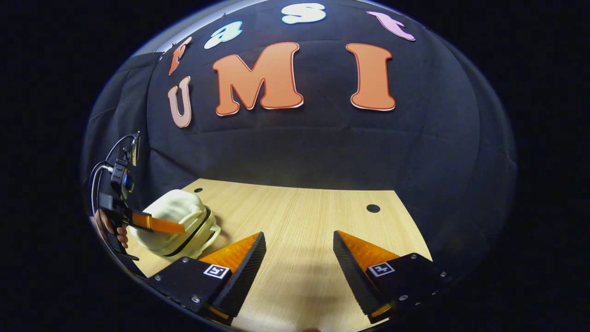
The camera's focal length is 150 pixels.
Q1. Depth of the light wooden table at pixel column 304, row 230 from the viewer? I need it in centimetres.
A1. 43.4 cm

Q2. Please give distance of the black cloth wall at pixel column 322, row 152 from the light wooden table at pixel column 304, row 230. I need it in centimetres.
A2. 30.1 cm

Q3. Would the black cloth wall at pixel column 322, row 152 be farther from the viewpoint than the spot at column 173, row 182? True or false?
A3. false

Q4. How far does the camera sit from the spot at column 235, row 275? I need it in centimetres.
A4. 7.3 cm

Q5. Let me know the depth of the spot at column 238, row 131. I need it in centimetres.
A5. 53.0 cm

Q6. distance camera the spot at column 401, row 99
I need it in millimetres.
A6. 331 mm

